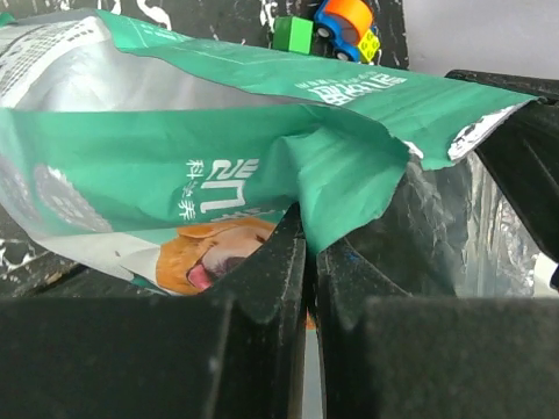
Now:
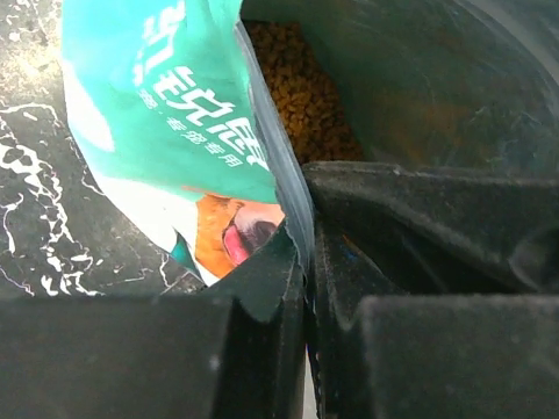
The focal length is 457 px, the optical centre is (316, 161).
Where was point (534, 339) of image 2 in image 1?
on the gripper
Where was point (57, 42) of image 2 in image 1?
out of view
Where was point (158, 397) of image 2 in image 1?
on the gripper
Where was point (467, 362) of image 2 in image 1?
on the gripper
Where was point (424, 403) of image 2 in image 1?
on the gripper
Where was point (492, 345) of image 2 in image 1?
on the gripper
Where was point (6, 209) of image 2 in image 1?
out of view
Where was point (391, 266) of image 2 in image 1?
on the gripper
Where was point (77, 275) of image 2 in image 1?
out of view
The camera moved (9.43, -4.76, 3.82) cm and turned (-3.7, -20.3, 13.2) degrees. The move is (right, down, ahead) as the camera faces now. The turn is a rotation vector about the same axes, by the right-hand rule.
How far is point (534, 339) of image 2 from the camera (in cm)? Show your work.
Match in image 1: it moves with the camera, so can't triangulate
Estimated depth ≈ 3.2 cm
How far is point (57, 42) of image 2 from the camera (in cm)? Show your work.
Match in image 1: out of view, so can't triangulate
Estimated depth ≈ 38.1 cm
